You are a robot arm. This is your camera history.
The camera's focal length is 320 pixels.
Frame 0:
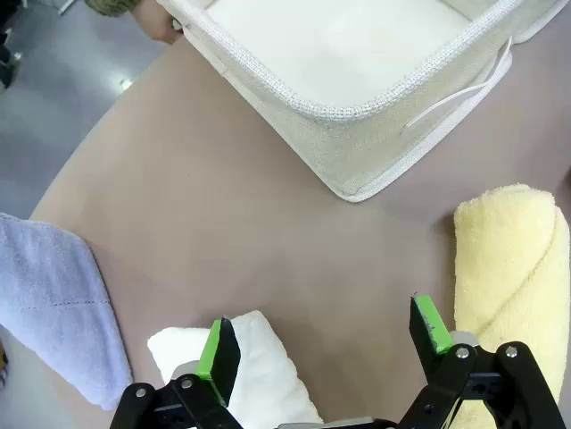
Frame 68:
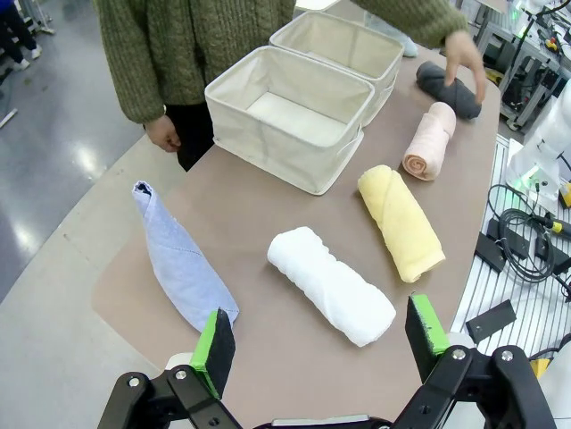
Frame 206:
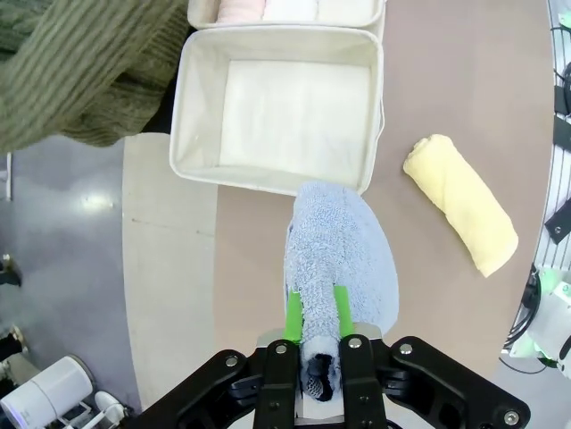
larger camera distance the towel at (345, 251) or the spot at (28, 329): The spot at (28, 329)
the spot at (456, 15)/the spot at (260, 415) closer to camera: The spot at (260, 415)
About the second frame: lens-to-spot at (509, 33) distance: 1.593 meters
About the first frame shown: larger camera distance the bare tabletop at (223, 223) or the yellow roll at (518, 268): The bare tabletop
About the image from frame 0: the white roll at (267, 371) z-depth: 0.202 meters
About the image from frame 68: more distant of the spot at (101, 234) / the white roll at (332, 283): The spot at (101, 234)
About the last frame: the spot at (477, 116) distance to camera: 0.446 meters
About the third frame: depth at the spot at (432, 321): 0.525 meters
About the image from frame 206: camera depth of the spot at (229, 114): 0.550 meters
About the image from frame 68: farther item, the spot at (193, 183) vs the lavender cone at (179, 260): The spot at (193, 183)
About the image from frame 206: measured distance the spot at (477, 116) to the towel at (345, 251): 0.436 meters
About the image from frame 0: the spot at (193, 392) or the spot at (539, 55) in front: The spot at (193, 392)
